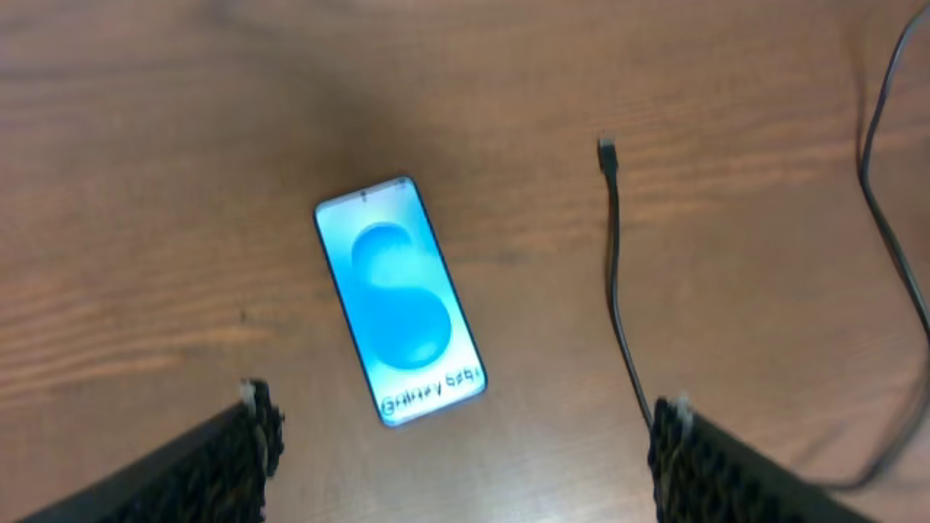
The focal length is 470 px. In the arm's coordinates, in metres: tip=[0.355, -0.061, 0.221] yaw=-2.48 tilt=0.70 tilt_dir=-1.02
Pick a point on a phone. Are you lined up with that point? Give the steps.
Phone: pixel (401, 307)
Going straight down, the gripper lands at: (434, 393)
Gap right in the picture ≈ -0.023 m
Gap up in the picture ≈ 0.056 m
Picture right, in the arm's axes = (cos(yaw), sin(yaw)) = (cos(-2.48), sin(-2.48)) = (-0.789, -0.614)
Picture up, in the arm's axes = (-sin(yaw), cos(yaw)) = (0.614, -0.789)
Move = gap right × picture right + gap up × picture up = -0.023 × (-0.789, -0.614) + 0.056 × (0.614, -0.789) = (0.053, -0.030) m
Goal = tip + move = (0.355, -0.061) + (0.053, -0.030) = (0.408, -0.091) m
Length of the move = √(0.053² + (-0.030)²) = 0.061 m
Lined up (within 0.02 m)? 0.061 ≥ 0.02, so no
